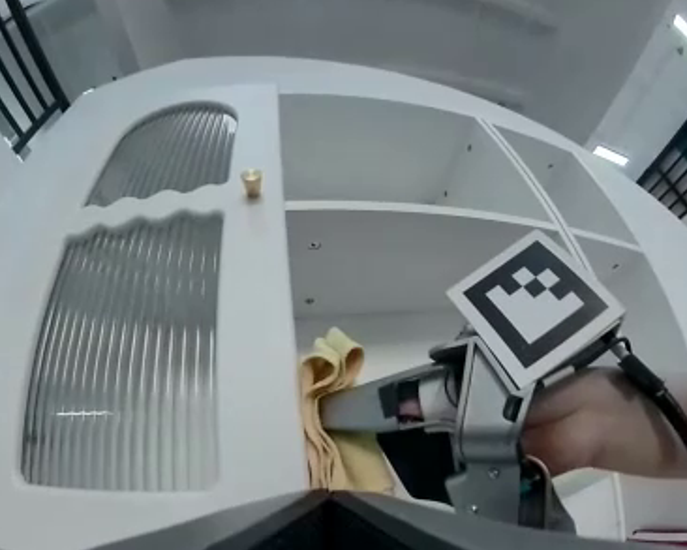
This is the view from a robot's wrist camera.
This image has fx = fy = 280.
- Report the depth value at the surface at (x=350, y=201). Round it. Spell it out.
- Thirty-one centimetres
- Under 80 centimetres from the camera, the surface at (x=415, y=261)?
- Yes
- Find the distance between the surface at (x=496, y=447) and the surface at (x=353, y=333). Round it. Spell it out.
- Thirty-nine centimetres
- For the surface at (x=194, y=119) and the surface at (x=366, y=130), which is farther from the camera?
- The surface at (x=366, y=130)
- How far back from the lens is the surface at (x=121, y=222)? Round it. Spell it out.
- Twenty-four centimetres
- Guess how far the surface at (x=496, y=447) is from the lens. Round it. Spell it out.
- Ten centimetres
